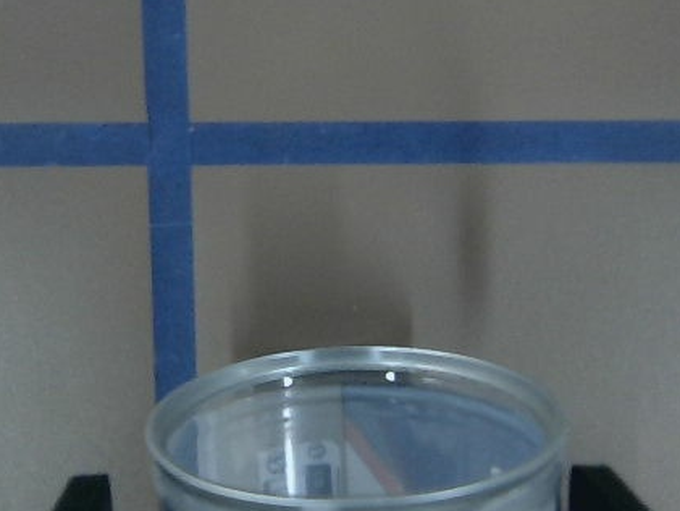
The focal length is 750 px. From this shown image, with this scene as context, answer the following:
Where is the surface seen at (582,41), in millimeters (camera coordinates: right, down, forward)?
(54, -48, 171)

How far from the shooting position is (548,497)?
6.45 inches

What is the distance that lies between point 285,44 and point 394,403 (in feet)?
0.28

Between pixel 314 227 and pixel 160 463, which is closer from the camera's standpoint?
pixel 160 463

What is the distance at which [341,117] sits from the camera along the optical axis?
168 mm

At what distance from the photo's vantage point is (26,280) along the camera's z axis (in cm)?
16.7

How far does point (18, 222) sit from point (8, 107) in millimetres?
26

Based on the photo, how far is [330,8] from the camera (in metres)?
0.16

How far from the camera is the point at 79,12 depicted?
15.9 cm

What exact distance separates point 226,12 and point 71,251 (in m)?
0.06

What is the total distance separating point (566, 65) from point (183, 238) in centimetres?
9.5

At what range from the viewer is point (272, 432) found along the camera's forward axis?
177 mm

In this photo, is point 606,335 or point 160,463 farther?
point 606,335

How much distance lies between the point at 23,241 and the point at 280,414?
0.07m

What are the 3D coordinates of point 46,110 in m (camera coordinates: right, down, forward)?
(-0.066, -0.032, 0.162)

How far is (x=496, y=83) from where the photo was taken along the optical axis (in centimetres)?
17.0

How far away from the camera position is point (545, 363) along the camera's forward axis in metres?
0.18

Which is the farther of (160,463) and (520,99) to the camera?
(520,99)

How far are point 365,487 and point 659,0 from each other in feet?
0.42

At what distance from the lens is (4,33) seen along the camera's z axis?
158 millimetres

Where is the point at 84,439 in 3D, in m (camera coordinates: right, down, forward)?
(-0.060, 0.043, 0.175)
